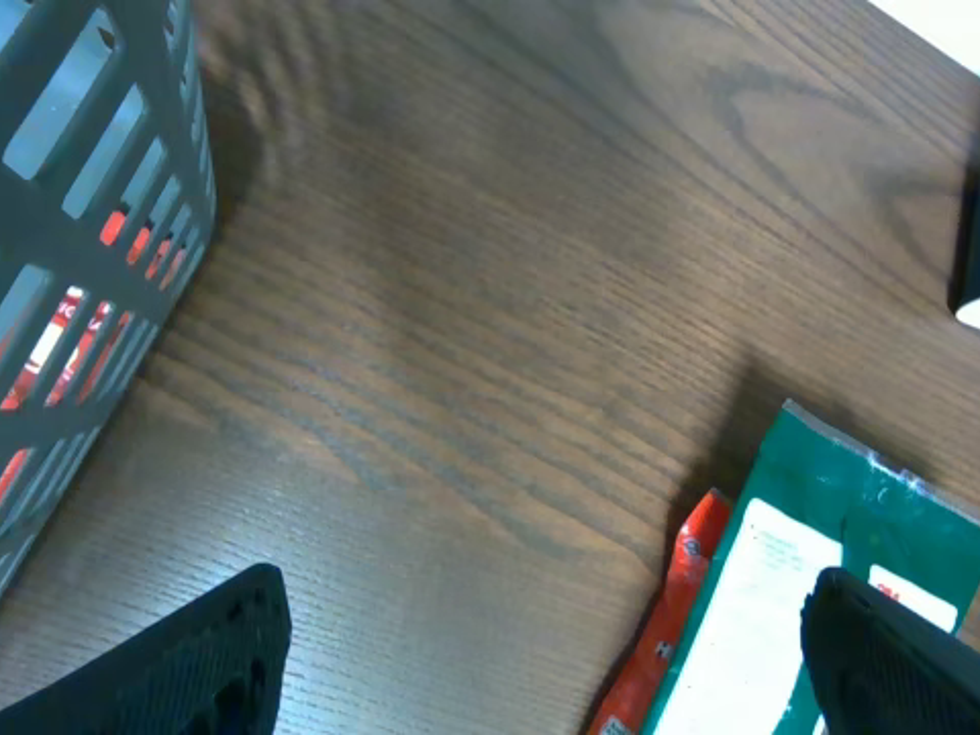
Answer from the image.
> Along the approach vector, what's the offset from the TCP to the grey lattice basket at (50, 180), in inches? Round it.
Roughly 1 inch ahead of the tips.
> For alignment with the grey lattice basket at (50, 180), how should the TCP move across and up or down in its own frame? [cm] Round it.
It's 7 centimeters to the left and 5 centimeters up.
